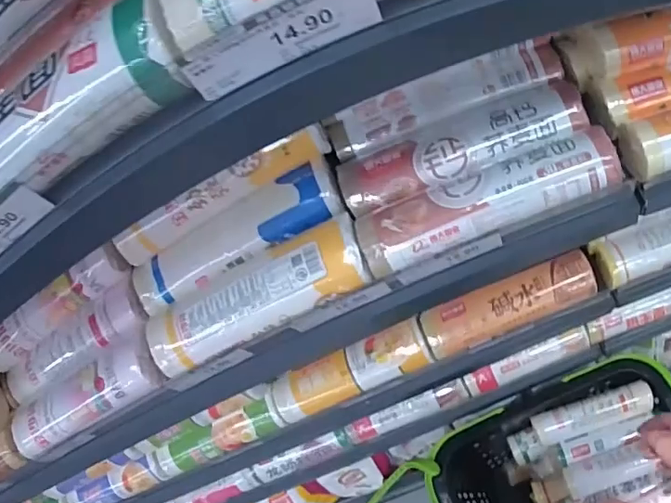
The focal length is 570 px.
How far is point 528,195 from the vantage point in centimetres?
46.8

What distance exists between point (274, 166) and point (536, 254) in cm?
27.9

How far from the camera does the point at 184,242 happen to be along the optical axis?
583 mm

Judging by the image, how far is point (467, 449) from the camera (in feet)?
3.581

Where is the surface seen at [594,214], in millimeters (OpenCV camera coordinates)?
(246, -40, 506)

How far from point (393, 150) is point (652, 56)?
10.46 inches

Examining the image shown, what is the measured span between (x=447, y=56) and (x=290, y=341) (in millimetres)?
355

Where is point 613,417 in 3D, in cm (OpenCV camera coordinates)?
(53.6, 32.7, 98.0)

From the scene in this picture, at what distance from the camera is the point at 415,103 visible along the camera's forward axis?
56.0cm

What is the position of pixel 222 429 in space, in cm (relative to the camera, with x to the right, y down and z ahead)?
(-18.6, 25.6, 83.6)

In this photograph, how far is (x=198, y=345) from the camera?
0.539 m

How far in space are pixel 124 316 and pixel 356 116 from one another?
1.056 feet

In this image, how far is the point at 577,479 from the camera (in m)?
0.948

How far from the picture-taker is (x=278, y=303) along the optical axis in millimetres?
522

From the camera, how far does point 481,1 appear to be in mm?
260

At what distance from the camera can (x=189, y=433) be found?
32.99 inches

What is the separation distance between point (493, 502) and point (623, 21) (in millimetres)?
1169
